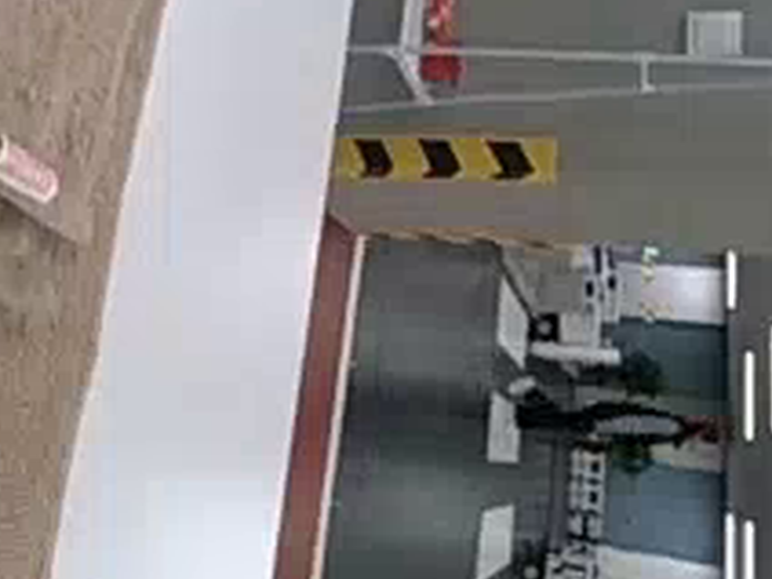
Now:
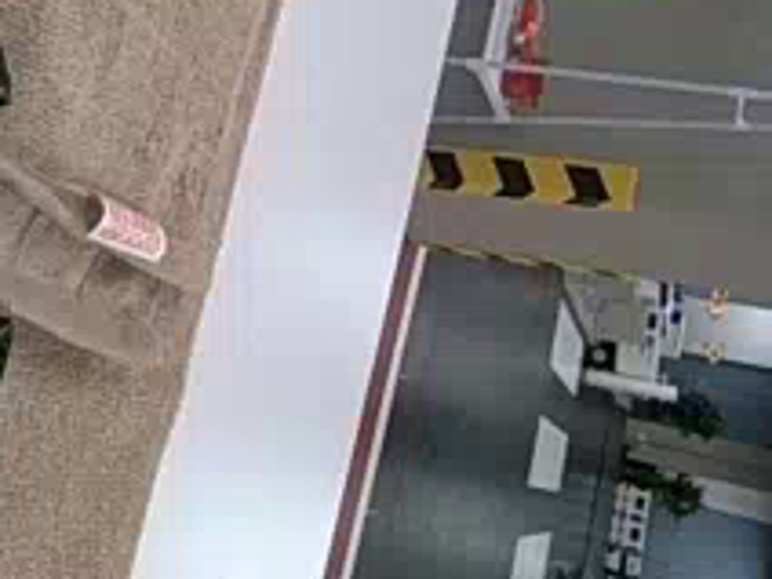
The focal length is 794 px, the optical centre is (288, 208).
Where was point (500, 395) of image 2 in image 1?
[451, 375]
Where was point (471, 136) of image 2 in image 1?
[396, 122]
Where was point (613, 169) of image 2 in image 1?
[534, 141]
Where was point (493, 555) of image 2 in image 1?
[459, 533]
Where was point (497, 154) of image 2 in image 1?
[422, 137]
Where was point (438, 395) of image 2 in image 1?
[390, 382]
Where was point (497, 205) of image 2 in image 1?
[426, 187]
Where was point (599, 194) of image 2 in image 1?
[523, 167]
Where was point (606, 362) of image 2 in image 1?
[551, 333]
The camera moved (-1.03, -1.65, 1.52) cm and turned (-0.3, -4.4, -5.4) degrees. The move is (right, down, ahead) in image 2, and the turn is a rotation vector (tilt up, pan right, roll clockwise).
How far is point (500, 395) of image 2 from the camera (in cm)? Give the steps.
In image 1: (451, 375)
Lens distortion: small
Corrected for the turn = (451, 375) rotated by (0.3, 4.4, 5.4) degrees = (499, 391)
Shift in y = 391 − 395 = -4 px, too small to triangulate
Depth by eye ≈ 474.4 cm
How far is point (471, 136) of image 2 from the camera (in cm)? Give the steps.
In image 1: (396, 122)
Lens distortion: small
Corrected for the turn = (396, 122) rotated by (0.3, 4.4, 5.4) degrees = (467, 130)
Shift in y = 130 − 136 = -6 px, too small to triangulate
Depth by eye ≈ 213.1 cm
